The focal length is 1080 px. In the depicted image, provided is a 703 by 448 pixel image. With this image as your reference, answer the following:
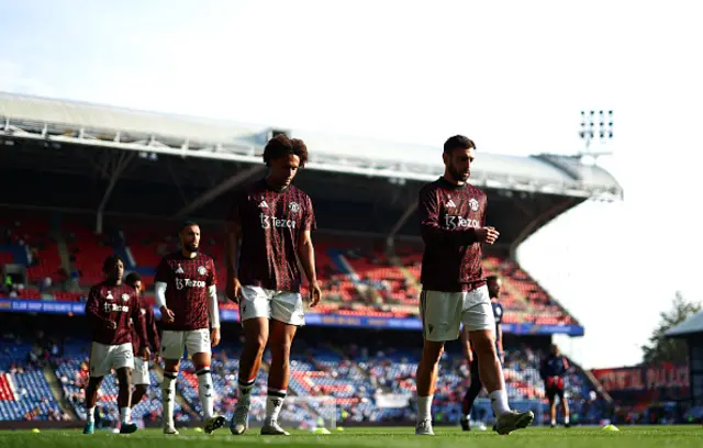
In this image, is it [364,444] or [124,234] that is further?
[124,234]

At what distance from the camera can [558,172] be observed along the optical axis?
46281 mm

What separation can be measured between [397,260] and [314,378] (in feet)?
31.1

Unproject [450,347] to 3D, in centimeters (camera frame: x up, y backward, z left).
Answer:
(-508, -4425, -409)

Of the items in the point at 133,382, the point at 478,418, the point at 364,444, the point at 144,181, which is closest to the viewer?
the point at 364,444

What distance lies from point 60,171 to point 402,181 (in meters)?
13.0

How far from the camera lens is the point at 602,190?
4494 centimetres

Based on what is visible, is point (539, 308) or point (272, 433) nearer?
point (272, 433)

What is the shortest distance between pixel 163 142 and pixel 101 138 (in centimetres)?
208

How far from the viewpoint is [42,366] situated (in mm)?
35344

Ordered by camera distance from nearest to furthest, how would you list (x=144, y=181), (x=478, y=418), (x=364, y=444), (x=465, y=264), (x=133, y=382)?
(x=364, y=444)
(x=465, y=264)
(x=133, y=382)
(x=478, y=418)
(x=144, y=181)

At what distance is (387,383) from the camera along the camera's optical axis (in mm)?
39906

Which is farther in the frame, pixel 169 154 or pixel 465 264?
pixel 169 154

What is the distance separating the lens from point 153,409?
3338cm

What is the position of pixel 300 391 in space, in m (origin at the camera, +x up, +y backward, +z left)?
(-5.82, -37.41, 1.77)

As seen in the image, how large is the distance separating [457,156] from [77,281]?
31.5m

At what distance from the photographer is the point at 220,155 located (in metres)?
37.3

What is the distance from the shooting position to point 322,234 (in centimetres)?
4622

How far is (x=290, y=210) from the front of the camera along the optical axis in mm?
8977

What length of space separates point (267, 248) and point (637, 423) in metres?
37.7

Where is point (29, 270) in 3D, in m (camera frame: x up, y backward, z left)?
(-1.65, -38.12, 11.41)

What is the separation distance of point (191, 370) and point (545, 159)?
19.8m

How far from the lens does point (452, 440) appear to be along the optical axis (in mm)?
5797
